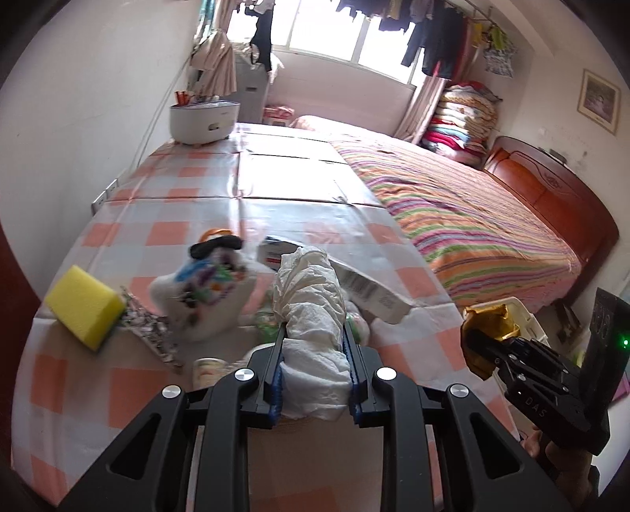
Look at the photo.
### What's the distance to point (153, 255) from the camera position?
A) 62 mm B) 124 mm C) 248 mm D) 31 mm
C) 248 mm

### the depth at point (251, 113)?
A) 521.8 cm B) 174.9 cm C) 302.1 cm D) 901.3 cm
B) 174.9 cm

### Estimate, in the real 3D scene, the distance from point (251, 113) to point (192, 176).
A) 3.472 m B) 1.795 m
B) 1.795 m

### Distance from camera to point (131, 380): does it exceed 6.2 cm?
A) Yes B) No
A) Yes

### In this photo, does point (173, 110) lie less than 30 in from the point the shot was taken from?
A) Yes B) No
A) Yes

